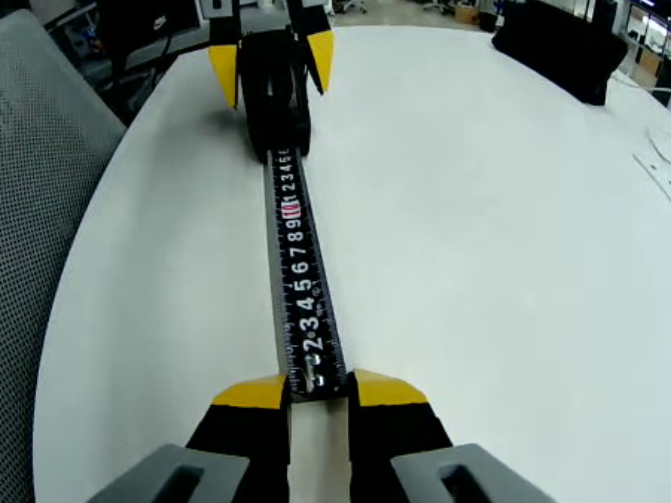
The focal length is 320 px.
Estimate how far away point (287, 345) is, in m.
0.129
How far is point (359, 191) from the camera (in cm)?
20.1
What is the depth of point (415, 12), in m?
3.357
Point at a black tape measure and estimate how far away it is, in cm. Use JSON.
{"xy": [305, 311], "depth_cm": 13.9}
